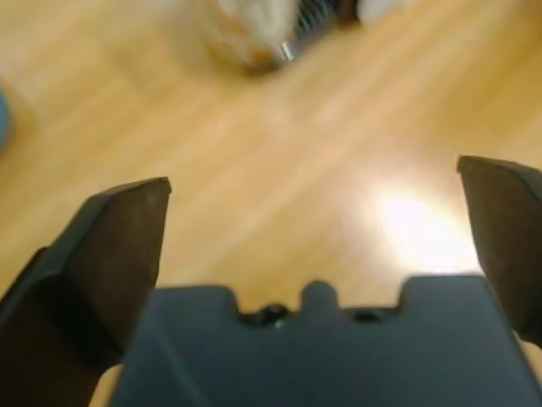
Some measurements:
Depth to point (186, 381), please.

5 cm

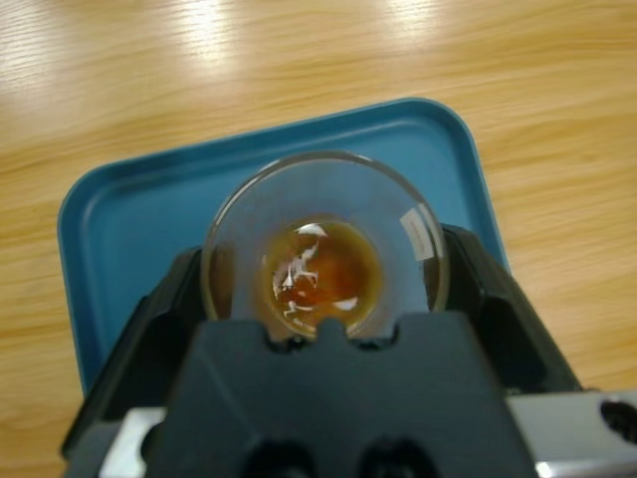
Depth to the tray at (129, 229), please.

18 cm

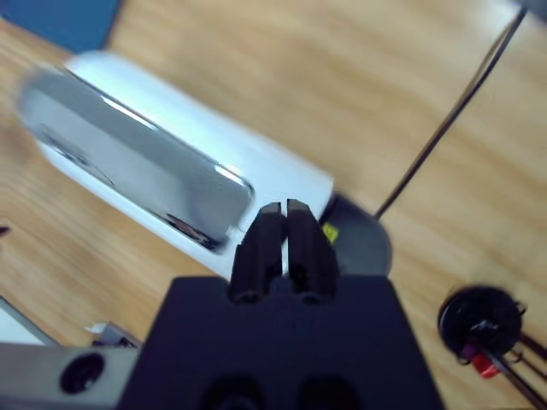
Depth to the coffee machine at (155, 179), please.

16 cm

